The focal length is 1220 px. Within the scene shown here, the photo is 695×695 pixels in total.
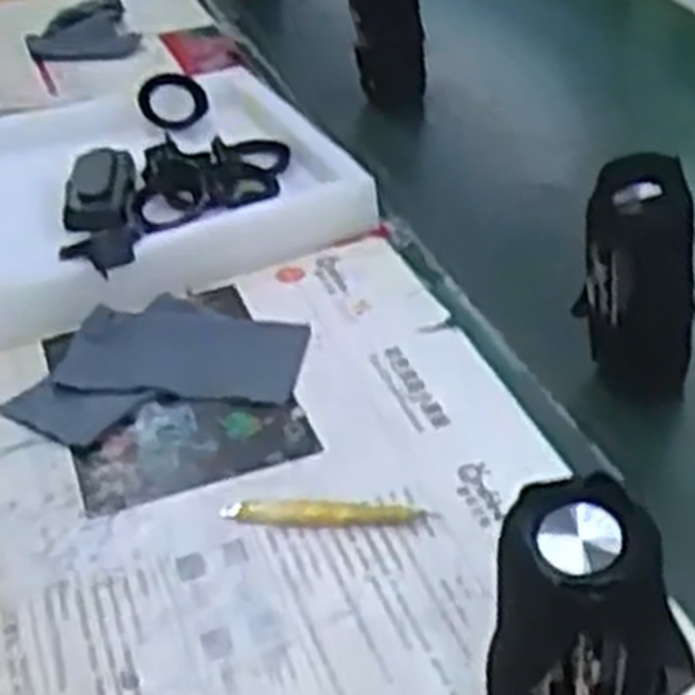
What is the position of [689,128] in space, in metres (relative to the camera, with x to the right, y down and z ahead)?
(0.363, -0.232, 1.263)

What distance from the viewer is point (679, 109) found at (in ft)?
4.213

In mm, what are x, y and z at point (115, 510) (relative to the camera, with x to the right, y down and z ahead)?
(-137, 96, 737)

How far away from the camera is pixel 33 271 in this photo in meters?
0.900

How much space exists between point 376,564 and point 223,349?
22.8 cm

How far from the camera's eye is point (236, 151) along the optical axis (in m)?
1.044

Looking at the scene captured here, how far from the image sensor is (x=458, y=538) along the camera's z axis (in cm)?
69.4

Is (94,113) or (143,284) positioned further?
(94,113)

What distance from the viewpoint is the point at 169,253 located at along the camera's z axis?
90.0 centimetres

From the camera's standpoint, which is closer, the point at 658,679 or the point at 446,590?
the point at 658,679

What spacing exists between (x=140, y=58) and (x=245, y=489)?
0.736m

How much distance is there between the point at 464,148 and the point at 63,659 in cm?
77.0

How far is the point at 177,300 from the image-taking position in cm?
89.5

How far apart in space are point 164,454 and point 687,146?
0.727 meters

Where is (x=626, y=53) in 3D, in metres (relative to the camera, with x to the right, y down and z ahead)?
(0.316, -0.333, 1.348)

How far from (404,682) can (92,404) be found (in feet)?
1.002

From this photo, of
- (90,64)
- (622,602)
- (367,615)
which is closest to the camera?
(622,602)

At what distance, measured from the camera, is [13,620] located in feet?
2.202

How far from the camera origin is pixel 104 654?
2.113 ft

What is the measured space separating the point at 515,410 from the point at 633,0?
83.0cm

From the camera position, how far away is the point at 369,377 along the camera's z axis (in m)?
0.824

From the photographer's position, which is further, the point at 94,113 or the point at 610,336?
the point at 94,113

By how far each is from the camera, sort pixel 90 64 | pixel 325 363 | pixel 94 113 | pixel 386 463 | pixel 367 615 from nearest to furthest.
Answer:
pixel 367 615
pixel 386 463
pixel 325 363
pixel 94 113
pixel 90 64
